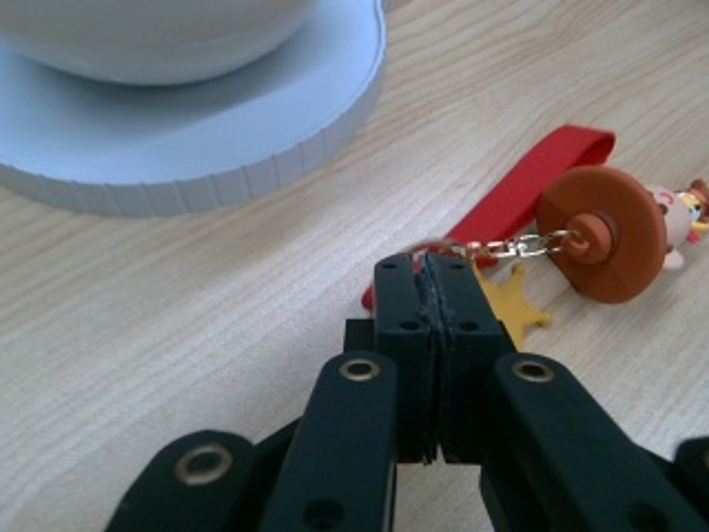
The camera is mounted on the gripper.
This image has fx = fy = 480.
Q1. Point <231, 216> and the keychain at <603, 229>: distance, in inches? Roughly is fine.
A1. Close to 4 in.

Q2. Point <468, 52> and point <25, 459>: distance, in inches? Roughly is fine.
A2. Close to 8 in.

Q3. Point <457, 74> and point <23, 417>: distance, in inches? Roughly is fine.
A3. Close to 7 in.

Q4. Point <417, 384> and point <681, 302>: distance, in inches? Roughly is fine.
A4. Close to 4 in.

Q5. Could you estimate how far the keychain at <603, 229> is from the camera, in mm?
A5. The keychain at <603, 229> sits about 132 mm away.

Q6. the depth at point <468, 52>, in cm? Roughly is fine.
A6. Roughly 21 cm.

